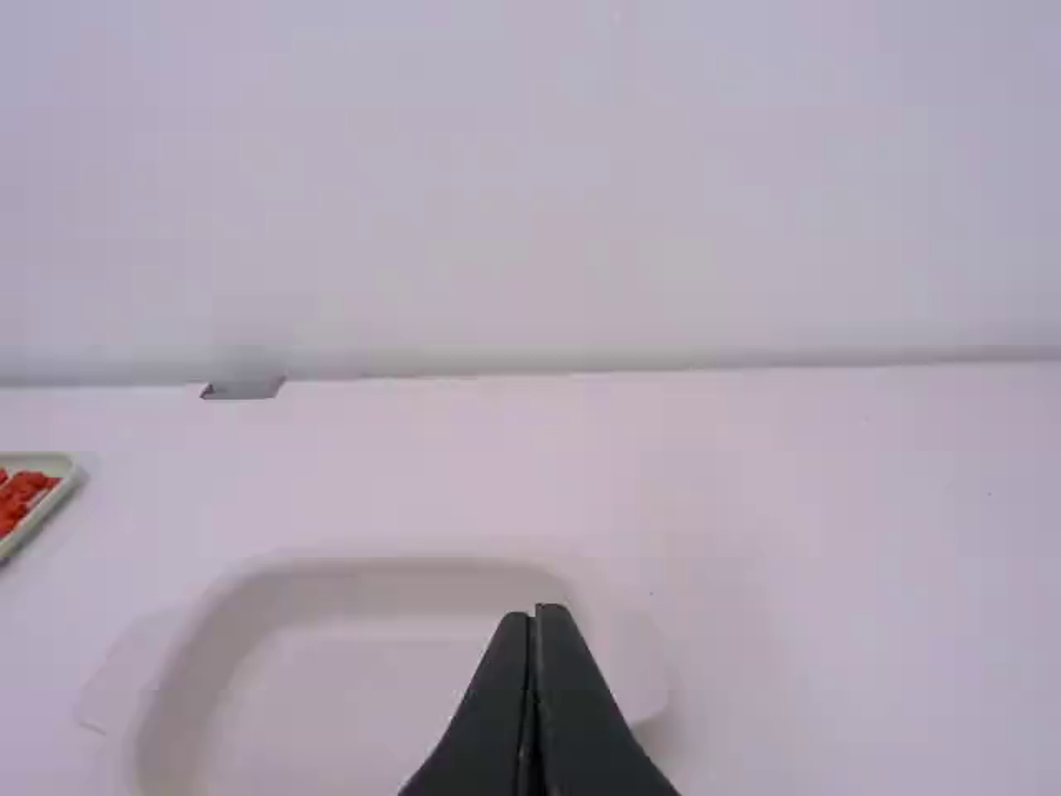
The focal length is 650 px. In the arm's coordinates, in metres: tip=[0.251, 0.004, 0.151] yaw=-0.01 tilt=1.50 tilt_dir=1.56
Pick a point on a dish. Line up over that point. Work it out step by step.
Dish: at (183, 664)
Spot straight below the gripper: below the picture
Error right in the picture ~ -0.158 m
Error up in the picture ~ 0.122 m
Picture right, in the arm's axes = (cos(yaw), sin(yaw)) = (cos(-0.01), sin(-0.01)) = (1.000, -0.010)
Picture up, in the arm's axes = (-sin(yaw), cos(yaw)) = (0.010, 1.000)
Move = error right * picture right + error up * picture up = -0.158 * (1.000, -0.010) + 0.122 * (0.010, 1.000) = (-0.157, 0.124) m
Target = tip + move = (0.251, 0.004) + (-0.157, 0.124) = (0.094, 0.128) m
Length of the move = sqrt((-0.157)**2 + 0.124**2) = 0.200 m
Lined up before the move (within 0.02 m)? 0.200 >= 0.02, so no
